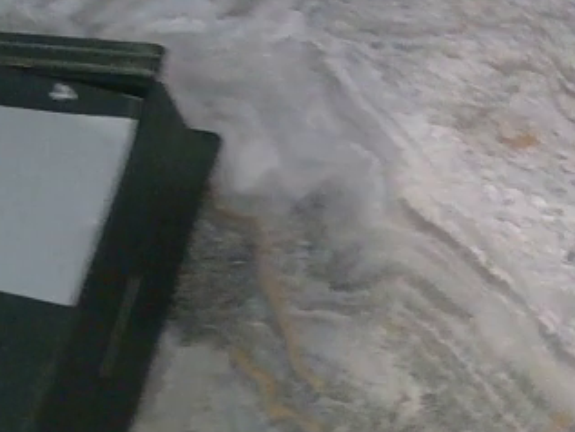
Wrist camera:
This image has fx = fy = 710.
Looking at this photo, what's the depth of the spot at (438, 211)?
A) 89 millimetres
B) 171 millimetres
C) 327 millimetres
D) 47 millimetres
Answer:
B
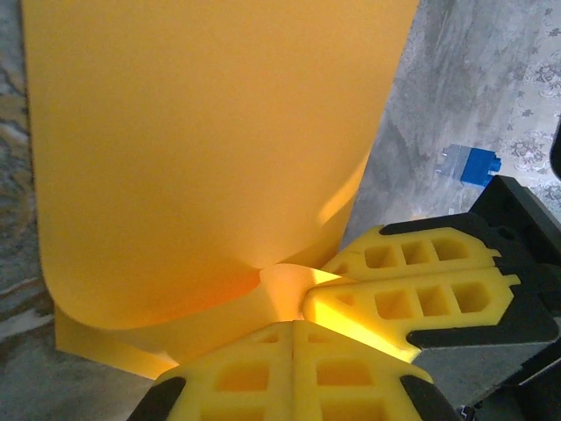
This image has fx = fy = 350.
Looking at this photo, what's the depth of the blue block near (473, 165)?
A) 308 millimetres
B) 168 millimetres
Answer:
A
